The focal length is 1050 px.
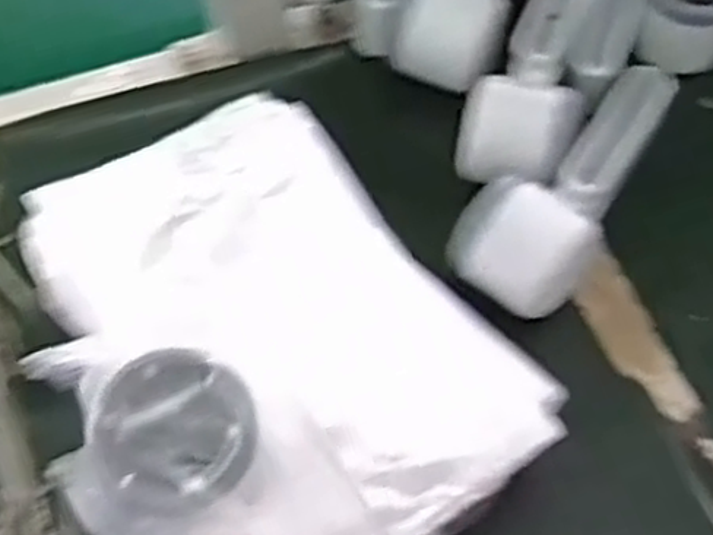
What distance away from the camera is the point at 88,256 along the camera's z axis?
1.614 ft

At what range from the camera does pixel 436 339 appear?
49.1cm

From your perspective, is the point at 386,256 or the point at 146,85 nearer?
the point at 386,256

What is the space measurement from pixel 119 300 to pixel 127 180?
69 millimetres

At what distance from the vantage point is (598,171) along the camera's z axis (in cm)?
54.7

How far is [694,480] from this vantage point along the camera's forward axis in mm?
501

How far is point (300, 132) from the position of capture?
21.07 inches

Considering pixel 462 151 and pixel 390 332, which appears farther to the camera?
pixel 462 151

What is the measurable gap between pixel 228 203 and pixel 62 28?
1.908 ft

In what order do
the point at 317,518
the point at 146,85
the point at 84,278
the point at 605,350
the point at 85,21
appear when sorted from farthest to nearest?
the point at 85,21 > the point at 146,85 > the point at 605,350 > the point at 84,278 > the point at 317,518

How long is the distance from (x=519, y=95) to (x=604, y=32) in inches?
3.30

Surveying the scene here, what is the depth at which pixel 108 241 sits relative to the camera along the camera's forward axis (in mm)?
496

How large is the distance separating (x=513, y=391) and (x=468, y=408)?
0.98 inches

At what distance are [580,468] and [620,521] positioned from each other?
3.1 centimetres

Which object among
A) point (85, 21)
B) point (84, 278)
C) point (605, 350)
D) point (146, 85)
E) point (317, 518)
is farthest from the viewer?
point (85, 21)

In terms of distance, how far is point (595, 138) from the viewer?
0.560 metres

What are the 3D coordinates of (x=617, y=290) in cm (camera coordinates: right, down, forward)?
(13.7, 1.2, 54.9)

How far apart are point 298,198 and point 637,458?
0.687ft

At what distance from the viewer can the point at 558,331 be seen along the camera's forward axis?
1.786 ft

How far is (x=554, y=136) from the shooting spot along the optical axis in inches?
21.40

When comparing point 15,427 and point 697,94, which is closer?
point 15,427

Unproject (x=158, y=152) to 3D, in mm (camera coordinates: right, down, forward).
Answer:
(-99, -57, 527)

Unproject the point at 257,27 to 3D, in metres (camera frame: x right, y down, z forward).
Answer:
(-0.058, -0.141, 0.625)
